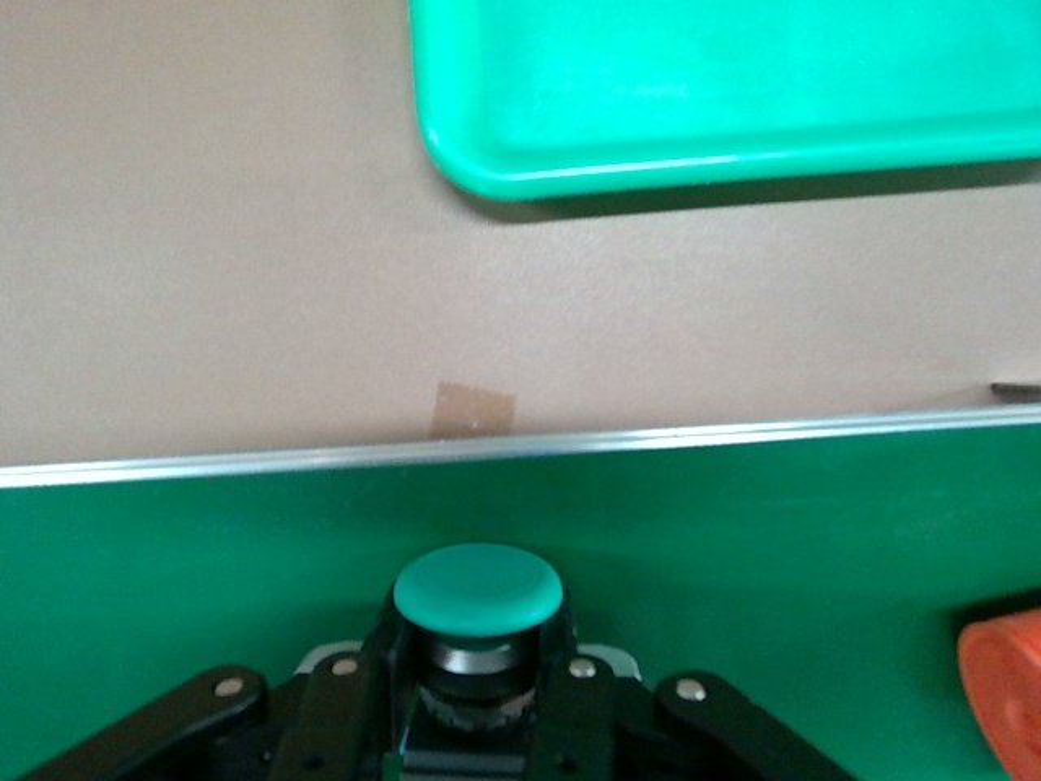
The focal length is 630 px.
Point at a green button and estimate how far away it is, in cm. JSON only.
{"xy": [479, 589], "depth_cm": 14.2}
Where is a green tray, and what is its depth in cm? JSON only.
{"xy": [576, 96], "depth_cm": 22.0}
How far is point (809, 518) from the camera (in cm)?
15.9
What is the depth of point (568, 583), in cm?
16.3
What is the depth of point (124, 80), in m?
0.228
